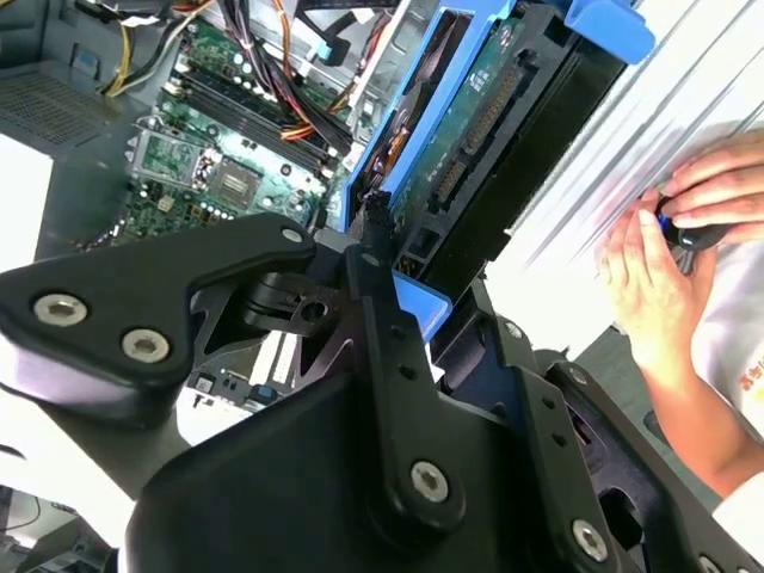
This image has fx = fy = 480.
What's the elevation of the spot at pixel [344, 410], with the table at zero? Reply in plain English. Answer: Measured up from the table, the spot at pixel [344, 410] is at 40.1 centimeters.
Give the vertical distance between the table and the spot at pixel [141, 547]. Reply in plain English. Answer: Measured up from the table, the spot at pixel [141, 547] is at 42.8 centimeters.
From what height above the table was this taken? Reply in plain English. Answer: The camera is 45.5 centimeters above the table.
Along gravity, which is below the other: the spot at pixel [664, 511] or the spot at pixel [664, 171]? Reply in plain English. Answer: The one that's lower is the spot at pixel [664, 171].
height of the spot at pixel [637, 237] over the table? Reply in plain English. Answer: Relative to the table, the height of the spot at pixel [637, 237] is 4.1 centimeters.
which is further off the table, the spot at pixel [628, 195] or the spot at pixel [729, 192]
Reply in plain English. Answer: The one that's higher is the spot at pixel [729, 192].
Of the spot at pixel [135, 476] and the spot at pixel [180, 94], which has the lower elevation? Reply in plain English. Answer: Of the spot at pixel [135, 476] and the spot at pixel [180, 94], the spot at pixel [180, 94] is lower.
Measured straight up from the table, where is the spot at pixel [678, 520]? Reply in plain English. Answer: Relative to the table, the height of the spot at pixel [678, 520] is 40.6 centimeters.
